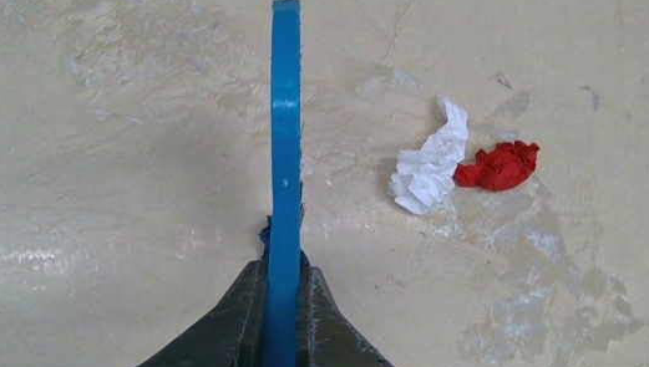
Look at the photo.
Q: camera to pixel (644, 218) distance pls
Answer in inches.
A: 14.2 in
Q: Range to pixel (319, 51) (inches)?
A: 12.3 in
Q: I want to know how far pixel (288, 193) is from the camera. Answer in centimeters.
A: 15.2 cm
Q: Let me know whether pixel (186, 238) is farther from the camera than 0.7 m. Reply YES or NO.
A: NO
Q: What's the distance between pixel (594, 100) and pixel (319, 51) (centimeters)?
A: 19.5 cm
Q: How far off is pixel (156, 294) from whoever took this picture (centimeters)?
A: 26.5 cm
